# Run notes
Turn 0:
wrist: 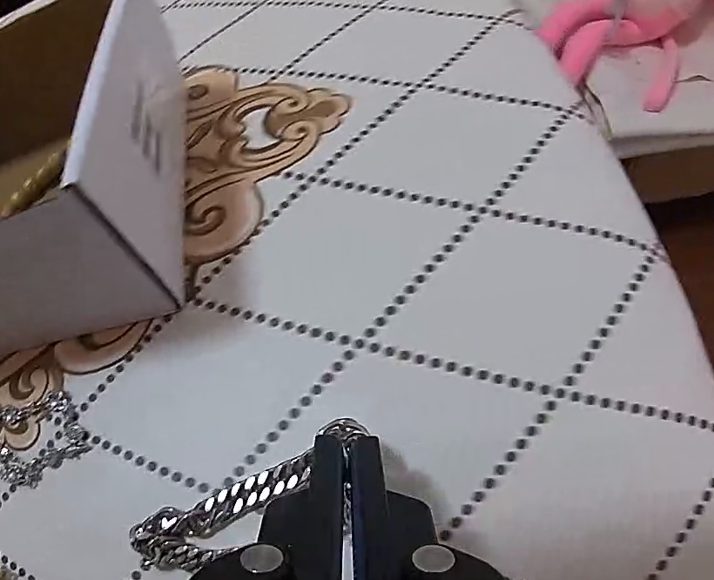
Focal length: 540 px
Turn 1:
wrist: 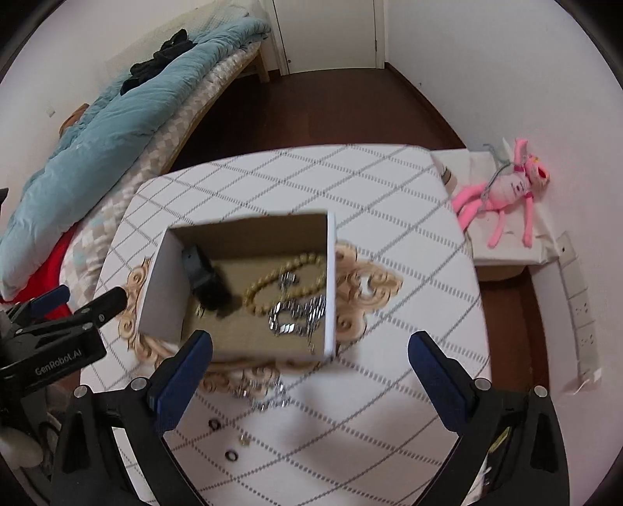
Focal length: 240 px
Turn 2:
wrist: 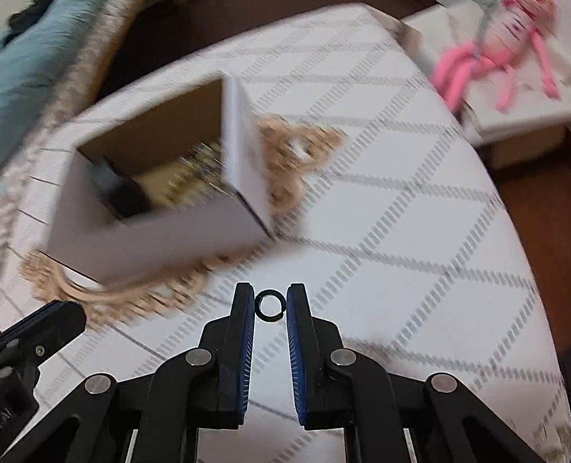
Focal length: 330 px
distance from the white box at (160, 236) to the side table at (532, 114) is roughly 649mm
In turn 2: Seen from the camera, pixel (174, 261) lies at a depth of 243mm.
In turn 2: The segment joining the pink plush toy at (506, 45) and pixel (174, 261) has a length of 736mm.
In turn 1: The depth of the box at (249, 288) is 247mm.
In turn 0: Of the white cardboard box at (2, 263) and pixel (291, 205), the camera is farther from pixel (291, 205).
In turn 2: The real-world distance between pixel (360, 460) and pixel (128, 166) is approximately 319mm.
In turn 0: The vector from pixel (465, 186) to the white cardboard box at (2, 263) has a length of 153mm.
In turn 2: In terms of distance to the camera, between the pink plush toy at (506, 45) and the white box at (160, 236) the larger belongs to the pink plush toy.
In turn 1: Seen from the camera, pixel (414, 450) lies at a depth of 158mm.
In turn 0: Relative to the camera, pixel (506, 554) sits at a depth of 130mm.
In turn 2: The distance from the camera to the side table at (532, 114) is 463mm.
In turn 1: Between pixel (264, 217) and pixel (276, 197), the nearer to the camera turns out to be pixel (264, 217).
